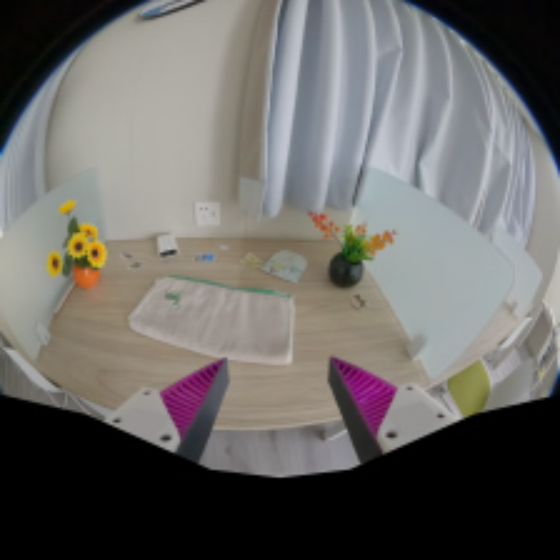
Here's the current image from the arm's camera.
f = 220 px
distance camera to the pale towel at [211, 316]:
46 centimeters.
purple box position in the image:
Purple box not found.
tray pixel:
Not in this picture.
